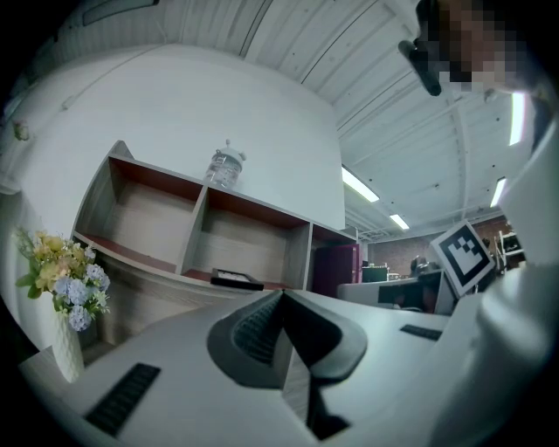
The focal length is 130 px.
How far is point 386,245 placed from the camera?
4216mm

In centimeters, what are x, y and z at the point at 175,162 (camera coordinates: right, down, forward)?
(-36.1, -21.0, 35.9)

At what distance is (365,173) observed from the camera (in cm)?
208.9

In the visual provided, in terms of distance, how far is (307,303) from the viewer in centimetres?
8.1

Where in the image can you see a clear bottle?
(225, 166)

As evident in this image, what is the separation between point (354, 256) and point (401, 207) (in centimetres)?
372.0

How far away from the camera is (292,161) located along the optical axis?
61.0cm

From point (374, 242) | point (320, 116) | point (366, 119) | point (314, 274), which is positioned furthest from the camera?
point (374, 242)

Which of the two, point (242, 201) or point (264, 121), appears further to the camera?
point (264, 121)

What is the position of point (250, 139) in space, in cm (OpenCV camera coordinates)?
(-13.4, -38.0, 52.5)

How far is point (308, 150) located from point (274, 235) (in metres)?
0.55

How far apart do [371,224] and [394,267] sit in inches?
73.59

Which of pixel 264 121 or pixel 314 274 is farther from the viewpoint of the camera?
pixel 264 121

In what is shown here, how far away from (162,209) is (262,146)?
1.547ft

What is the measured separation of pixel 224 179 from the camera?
320 millimetres

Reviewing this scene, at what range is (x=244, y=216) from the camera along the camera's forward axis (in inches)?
16.90

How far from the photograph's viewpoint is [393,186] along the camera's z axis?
216.5 cm

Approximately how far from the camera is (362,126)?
132.9cm
